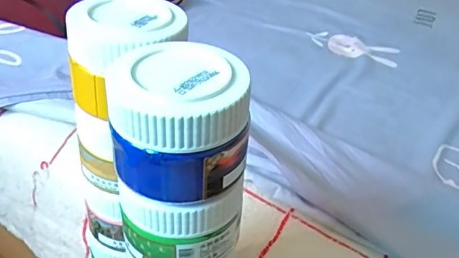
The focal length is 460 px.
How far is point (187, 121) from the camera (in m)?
0.182
